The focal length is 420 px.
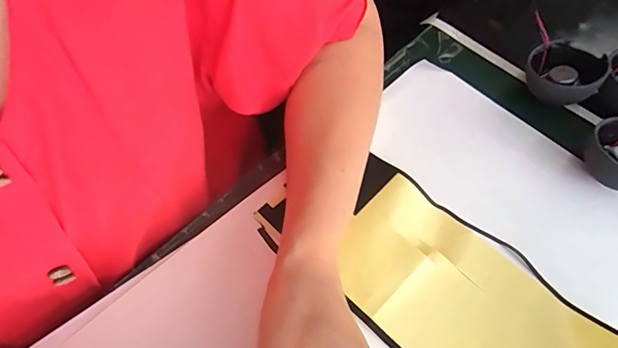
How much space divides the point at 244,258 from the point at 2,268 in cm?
14.3

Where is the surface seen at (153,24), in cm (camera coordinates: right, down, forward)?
(-8.0, -7.6, 22.7)

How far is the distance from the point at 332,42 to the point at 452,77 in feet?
0.445

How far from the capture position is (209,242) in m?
0.308

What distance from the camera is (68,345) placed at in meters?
0.282

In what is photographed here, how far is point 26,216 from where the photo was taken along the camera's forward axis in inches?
8.77

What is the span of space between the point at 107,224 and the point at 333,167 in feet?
0.476

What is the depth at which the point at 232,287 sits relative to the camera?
294 millimetres

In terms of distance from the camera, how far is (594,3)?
0.464 m

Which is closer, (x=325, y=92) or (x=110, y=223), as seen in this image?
(x=110, y=223)

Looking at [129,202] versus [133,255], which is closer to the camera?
[129,202]

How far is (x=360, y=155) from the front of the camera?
29.4cm

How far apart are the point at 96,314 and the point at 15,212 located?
0.343 ft

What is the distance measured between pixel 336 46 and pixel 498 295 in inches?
8.46

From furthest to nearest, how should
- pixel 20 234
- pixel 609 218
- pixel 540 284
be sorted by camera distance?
pixel 609 218 > pixel 540 284 > pixel 20 234

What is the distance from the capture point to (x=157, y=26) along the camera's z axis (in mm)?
229

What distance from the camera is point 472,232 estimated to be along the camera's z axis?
1.021ft

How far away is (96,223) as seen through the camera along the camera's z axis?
251 millimetres

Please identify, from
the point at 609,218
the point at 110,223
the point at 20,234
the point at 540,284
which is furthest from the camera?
the point at 609,218

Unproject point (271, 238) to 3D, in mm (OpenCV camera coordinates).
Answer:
(-28, 48, 307)

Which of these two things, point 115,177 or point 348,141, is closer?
point 115,177

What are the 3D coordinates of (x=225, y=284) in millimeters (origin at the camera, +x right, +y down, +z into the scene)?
(-60, 80, 295)

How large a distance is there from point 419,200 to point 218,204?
0.512 feet
